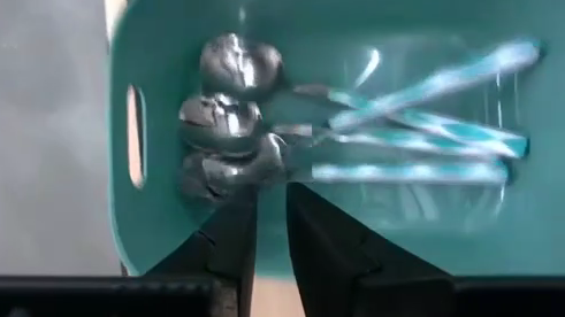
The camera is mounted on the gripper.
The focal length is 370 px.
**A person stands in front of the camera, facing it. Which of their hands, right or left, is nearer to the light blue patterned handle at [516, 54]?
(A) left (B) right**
A

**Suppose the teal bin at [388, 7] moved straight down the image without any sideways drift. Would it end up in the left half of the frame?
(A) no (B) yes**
A

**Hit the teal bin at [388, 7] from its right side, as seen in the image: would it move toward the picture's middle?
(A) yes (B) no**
A

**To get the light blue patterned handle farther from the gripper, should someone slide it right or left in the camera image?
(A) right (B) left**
A

